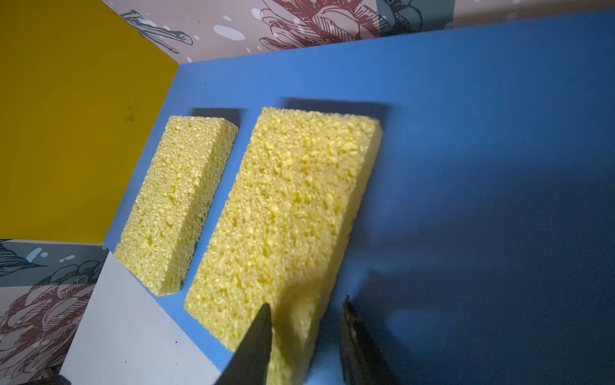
**Question:** What's the distance to the spot at pixel x=318, y=252 from the camera position? In mm, please.
**Answer:** Approximately 96 mm.

**Question:** camera to the spot at pixel x=401, y=295 distance pls
In mm, please.
**Answer:** Approximately 90 mm.

**Question:** Need to know if the spot at pixel x=52, y=202 is further from the camera than the spot at pixel x=197, y=149. Return a boolean.
**Answer:** True

**Question:** How far back from the lens is the spot at pixel x=115, y=297? In mm, please.
**Answer:** Approximately 443 mm.

**Question:** So how far away from us is the spot at pixel x=455, y=158 in this picture? In mm, please.
**Answer:** Approximately 93 mm.

**Question:** Tell me how far into the scene the spot at pixel x=172, y=339 sits, measured from the camera. In mm, please.
**Answer:** Approximately 340 mm.

**Question:** What's the as-the-crow-flies distance from the spot at pixel x=172, y=339 to the spot at pixel x=115, y=297? In mm, please.
**Answer:** Approximately 208 mm.

